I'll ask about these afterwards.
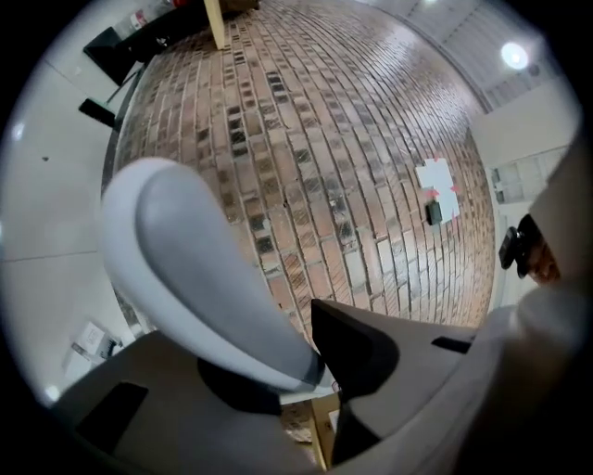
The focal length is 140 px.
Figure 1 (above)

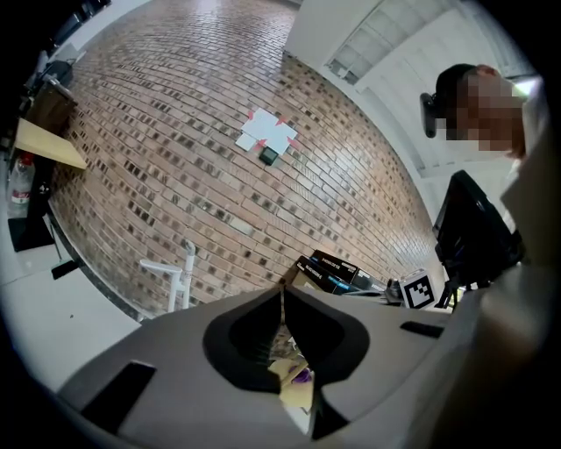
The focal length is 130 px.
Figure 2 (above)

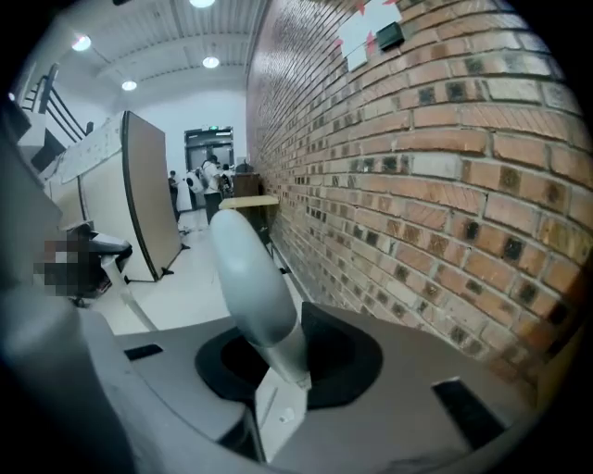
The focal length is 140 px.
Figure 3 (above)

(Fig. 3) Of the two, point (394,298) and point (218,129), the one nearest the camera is point (394,298).
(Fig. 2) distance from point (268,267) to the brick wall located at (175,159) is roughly 33 inches
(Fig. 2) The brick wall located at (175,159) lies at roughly 23 inches from the camera.
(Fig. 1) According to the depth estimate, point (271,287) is 16 inches from the camera.
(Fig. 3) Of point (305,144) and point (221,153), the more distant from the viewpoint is point (221,153).
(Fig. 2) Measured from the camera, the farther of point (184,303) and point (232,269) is point (232,269).
